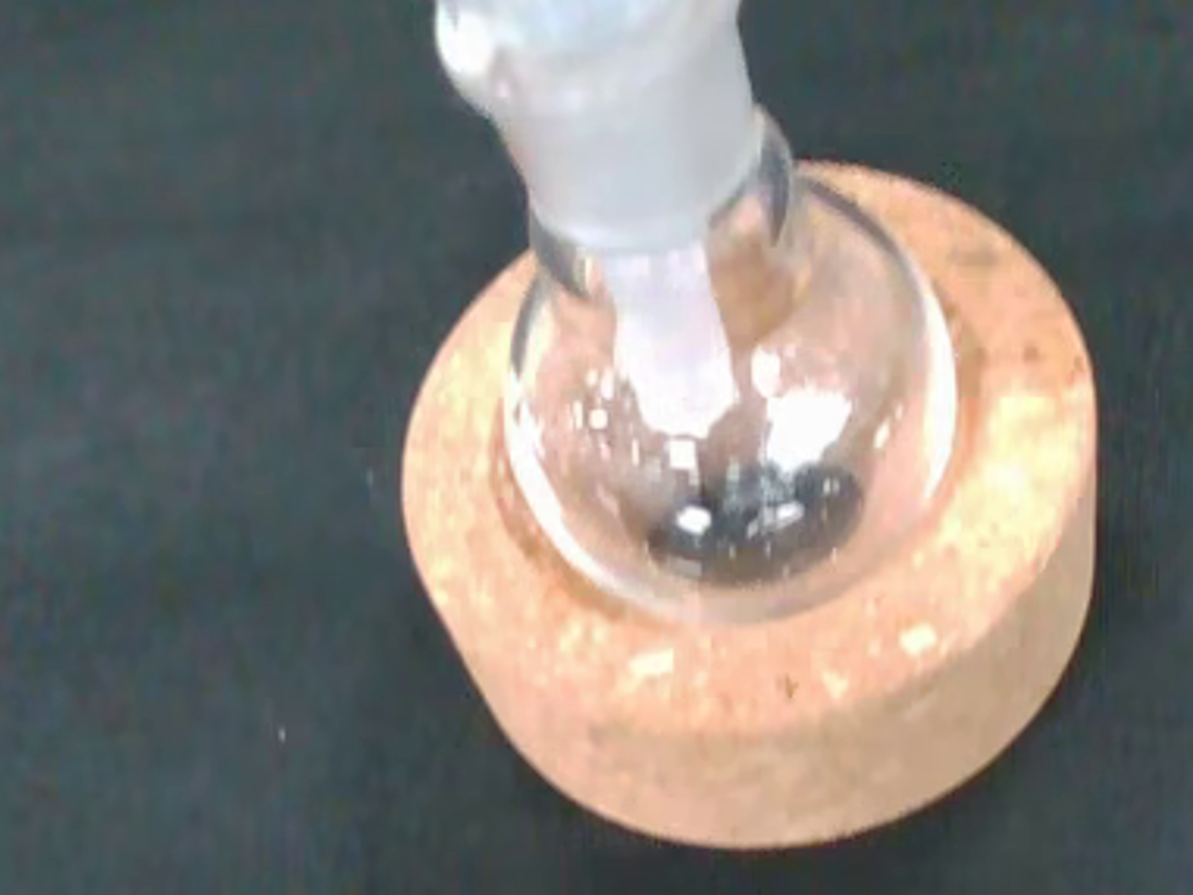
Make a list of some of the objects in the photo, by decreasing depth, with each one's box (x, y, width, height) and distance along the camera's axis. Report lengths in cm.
clear glass flask: [504, 116, 454, 507], 19.6 cm
cork ring stand: [404, 166, 692, 685], 19.4 cm

